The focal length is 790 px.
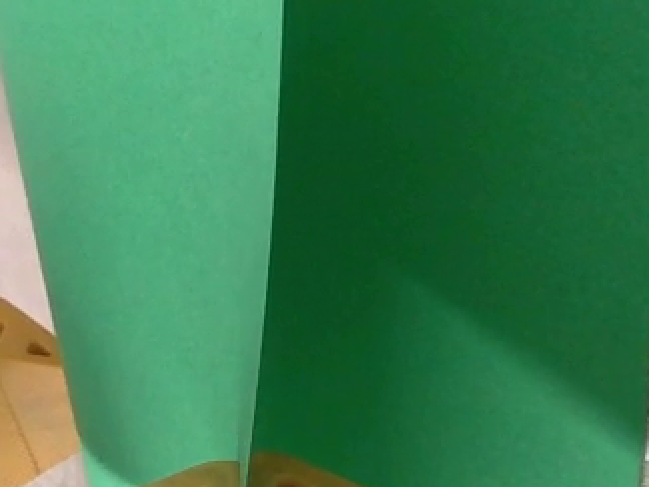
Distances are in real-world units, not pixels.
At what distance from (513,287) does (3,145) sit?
180 mm

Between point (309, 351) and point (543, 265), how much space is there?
1.54 inches

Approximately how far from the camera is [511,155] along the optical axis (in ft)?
0.280

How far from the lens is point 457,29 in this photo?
8.3cm

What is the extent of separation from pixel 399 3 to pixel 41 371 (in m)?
0.106

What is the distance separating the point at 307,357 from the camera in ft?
0.378

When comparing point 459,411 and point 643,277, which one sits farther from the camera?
point 459,411

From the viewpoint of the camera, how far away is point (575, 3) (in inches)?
2.97

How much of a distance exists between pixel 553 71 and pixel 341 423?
60 mm

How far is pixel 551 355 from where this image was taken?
92 mm

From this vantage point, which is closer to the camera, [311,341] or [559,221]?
[559,221]

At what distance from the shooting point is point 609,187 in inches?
3.18

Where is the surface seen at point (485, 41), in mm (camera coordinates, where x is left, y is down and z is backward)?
(-16, -21, -82)

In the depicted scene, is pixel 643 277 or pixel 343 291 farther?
pixel 343 291

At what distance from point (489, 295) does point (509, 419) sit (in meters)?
0.017

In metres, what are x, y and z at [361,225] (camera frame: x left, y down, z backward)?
(-0.004, -0.002, -0.101)

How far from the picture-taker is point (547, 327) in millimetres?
91

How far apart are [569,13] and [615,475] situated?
2.07 inches

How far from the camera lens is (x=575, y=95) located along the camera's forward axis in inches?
3.10

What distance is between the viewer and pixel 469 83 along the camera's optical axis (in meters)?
0.085

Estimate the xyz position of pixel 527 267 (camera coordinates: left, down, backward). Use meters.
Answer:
(-0.022, 0.003, -0.089)
